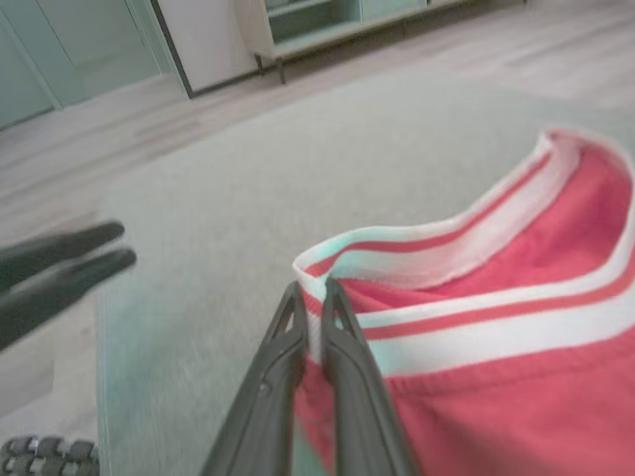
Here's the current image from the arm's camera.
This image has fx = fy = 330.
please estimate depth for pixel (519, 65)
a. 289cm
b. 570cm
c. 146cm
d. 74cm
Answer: c.
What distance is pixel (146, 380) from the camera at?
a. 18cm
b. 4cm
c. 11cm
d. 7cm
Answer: a.
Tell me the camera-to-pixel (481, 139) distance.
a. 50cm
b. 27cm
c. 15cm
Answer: b.
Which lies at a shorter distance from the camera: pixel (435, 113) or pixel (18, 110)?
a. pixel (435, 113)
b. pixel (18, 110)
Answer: a.
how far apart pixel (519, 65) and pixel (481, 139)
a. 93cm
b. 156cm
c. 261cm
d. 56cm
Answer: b.
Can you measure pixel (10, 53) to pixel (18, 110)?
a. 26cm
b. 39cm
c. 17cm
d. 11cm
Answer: b.
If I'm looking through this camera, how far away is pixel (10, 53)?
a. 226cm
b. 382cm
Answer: a.
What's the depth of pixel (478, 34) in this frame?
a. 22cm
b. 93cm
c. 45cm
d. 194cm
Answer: d.
